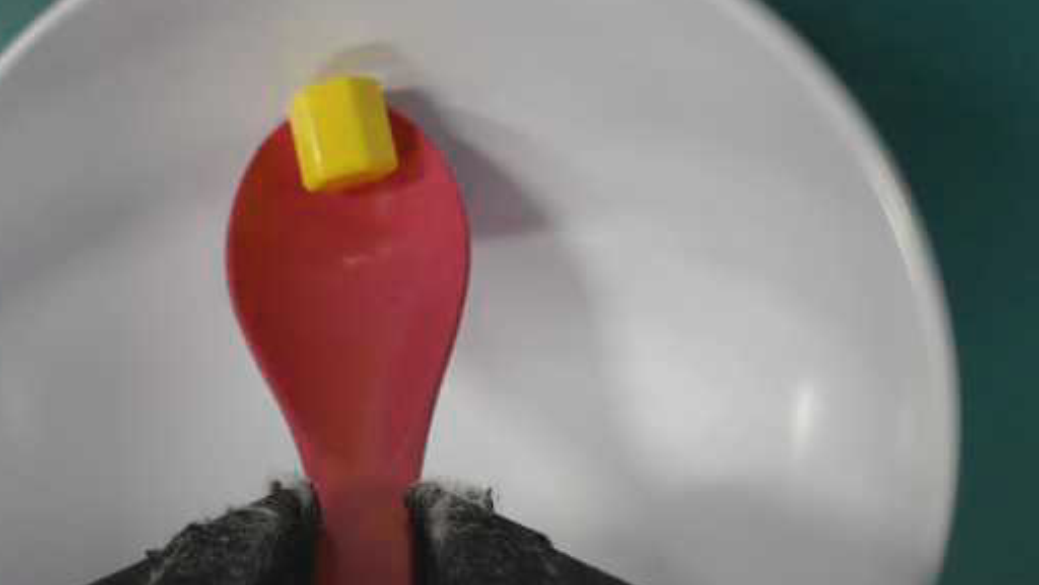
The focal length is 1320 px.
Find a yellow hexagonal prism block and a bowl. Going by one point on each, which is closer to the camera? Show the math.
Yellow hexagonal prism block: at (345, 133), depth ≈ 19.2 cm
Bowl: at (717, 362), depth ≈ 21.4 cm
Comparison: 19.2 < 21.4
Closer: yellow hexagonal prism block
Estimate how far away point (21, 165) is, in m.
0.20
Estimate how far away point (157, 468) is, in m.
0.23
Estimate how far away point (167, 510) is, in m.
0.23
